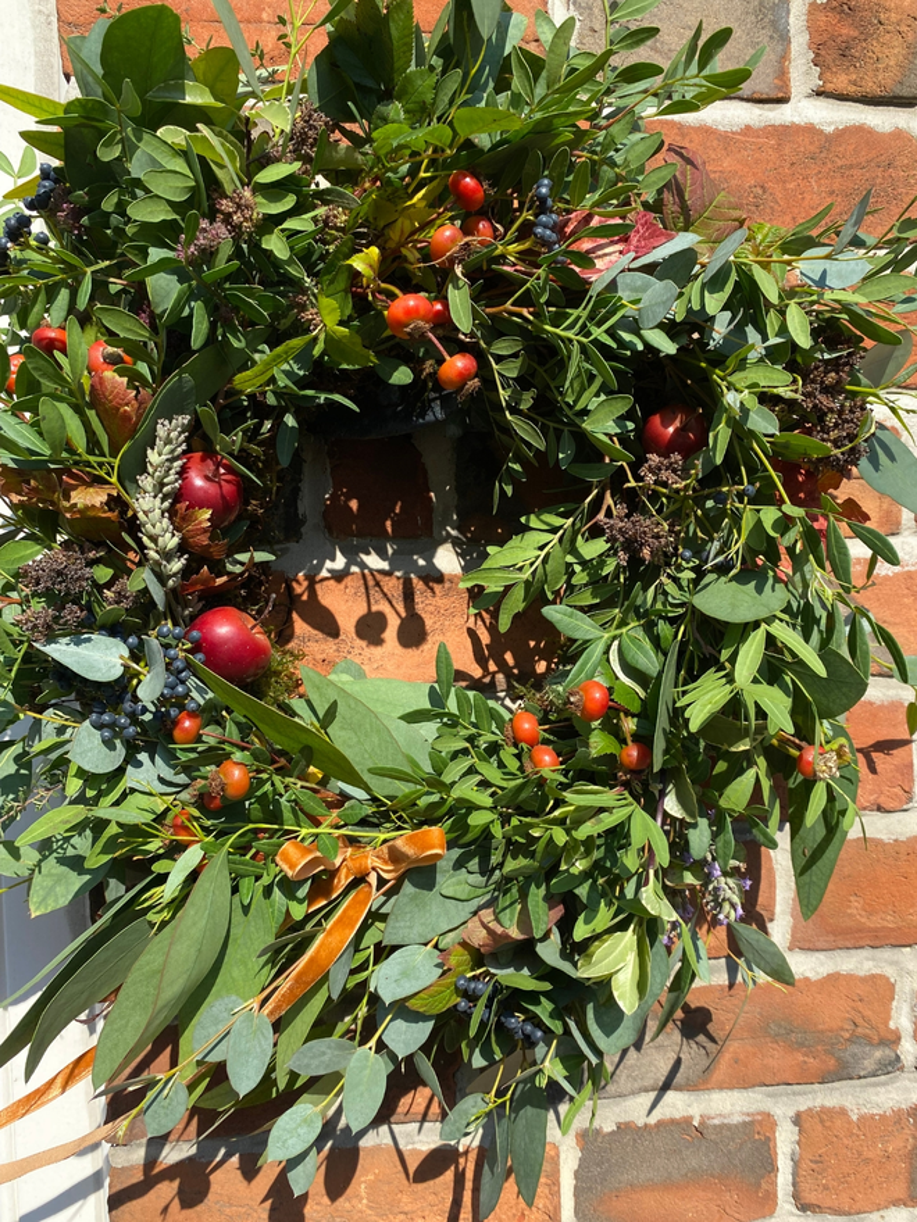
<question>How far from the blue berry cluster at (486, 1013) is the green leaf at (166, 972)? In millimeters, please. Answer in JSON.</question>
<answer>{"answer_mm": 145}</answer>
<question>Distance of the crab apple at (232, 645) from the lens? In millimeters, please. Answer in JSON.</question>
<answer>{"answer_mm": 410}</answer>
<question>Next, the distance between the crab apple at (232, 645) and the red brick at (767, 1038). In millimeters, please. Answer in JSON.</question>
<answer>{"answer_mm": 357}</answer>
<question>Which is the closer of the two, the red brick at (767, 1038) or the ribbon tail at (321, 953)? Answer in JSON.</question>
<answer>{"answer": "ribbon tail"}</answer>
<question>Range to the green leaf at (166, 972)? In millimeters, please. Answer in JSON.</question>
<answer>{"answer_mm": 366}</answer>
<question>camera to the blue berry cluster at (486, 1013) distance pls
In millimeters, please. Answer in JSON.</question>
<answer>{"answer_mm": 437}</answer>
